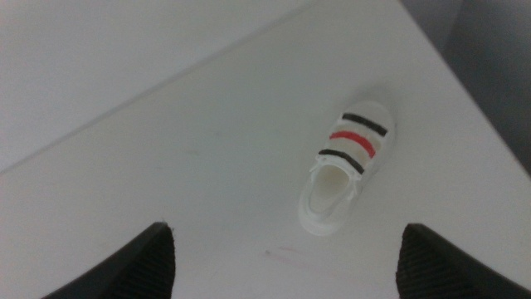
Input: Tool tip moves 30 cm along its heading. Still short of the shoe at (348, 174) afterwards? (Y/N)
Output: N
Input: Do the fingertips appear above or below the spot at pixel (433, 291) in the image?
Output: In the image, the fingertips are above the spot at pixel (433, 291).
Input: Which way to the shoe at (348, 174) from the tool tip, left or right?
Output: Looks like right.
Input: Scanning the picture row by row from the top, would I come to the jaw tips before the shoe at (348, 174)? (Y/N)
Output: N.
